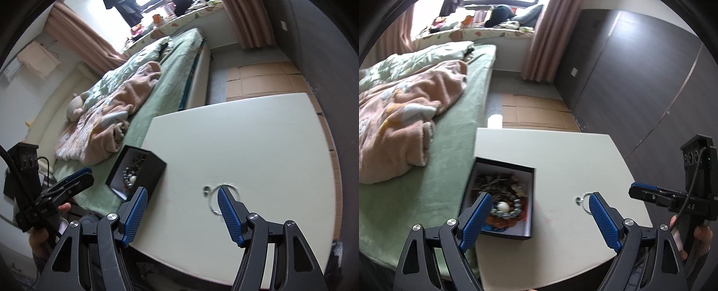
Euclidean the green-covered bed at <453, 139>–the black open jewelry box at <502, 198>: 197 mm
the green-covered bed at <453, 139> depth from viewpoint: 283 mm
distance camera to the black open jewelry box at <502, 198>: 211 mm
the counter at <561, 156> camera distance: 339 mm
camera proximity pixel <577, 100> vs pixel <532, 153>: pixel <532, 153>
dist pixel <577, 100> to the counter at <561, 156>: 1067 mm
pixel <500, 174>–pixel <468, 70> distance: 619 mm
